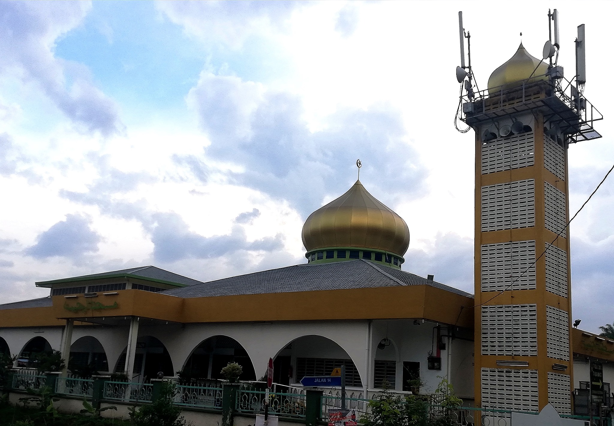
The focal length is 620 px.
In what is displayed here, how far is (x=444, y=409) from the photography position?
14289mm

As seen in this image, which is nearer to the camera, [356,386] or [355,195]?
[356,386]

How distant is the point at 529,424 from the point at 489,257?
1056 centimetres

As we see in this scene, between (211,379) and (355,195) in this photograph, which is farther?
(355,195)

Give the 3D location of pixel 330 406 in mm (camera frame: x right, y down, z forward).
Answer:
(596, 4838, 15422)

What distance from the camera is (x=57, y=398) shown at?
2236 cm

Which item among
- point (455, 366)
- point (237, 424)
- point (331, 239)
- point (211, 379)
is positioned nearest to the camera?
point (237, 424)

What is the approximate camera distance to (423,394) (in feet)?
53.4

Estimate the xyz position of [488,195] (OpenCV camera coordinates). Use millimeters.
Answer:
(6271, -591, 21328)

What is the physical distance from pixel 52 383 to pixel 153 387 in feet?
20.4

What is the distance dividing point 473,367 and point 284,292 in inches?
279

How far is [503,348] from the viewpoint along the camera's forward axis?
1970 cm

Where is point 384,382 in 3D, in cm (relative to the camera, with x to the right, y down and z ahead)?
(192, 423, 1533)

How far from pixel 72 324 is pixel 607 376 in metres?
24.8

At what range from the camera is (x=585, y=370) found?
27.9 metres

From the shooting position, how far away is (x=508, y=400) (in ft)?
62.5

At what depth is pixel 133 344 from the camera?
23.8 m

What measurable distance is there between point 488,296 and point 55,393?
15910mm

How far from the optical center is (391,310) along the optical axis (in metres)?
19.5

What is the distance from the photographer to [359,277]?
2306 centimetres

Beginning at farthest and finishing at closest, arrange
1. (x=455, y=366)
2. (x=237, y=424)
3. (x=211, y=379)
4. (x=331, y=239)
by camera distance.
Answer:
(x=331, y=239) → (x=211, y=379) → (x=455, y=366) → (x=237, y=424)

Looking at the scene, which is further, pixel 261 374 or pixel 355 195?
pixel 355 195

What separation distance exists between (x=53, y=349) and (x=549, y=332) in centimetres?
2331
